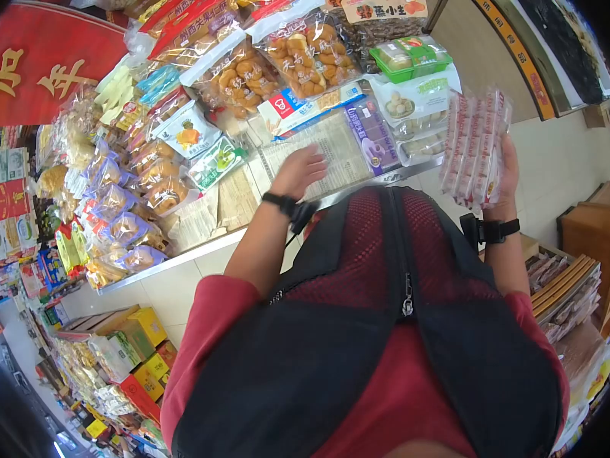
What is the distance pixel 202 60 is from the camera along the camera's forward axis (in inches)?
15.45

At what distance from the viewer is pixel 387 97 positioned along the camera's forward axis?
392 mm

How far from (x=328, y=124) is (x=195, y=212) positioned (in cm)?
45.6

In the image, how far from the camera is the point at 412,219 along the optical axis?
261 millimetres

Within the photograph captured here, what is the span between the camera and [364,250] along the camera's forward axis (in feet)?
0.809

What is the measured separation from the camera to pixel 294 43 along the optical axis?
0.343 metres

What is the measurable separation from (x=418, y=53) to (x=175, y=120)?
56.7cm

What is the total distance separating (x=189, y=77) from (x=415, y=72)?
0.482 metres

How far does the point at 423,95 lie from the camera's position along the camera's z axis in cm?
36.9

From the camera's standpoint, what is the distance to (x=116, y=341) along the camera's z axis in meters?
1.201

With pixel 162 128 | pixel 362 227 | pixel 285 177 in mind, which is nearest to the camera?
pixel 362 227

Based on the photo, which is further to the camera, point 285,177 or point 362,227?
point 285,177

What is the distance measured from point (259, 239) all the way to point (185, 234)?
1.335 feet

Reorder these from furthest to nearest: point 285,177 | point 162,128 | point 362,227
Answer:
point 162,128 → point 285,177 → point 362,227

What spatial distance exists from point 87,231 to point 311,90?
0.952m

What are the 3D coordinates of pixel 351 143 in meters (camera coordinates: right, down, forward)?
(0.112, -0.204, 0.529)

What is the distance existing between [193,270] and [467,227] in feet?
5.370

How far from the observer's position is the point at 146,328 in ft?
4.866

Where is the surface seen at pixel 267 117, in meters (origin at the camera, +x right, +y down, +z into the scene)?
(-0.083, -0.259, 0.498)

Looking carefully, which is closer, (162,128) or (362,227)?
(362,227)

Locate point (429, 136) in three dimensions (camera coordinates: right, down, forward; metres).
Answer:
(0.271, -0.195, 0.424)

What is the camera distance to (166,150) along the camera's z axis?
1.798 ft
